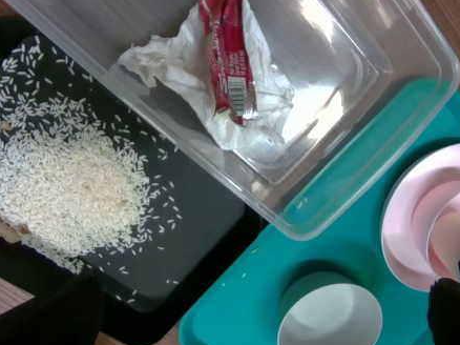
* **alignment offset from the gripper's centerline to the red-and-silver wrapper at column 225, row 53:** left 3.4 cm and up 3.6 cm
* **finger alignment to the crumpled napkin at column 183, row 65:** left 6.5 cm and up 3.0 cm
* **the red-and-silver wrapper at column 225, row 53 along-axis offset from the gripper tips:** 21.5 cm
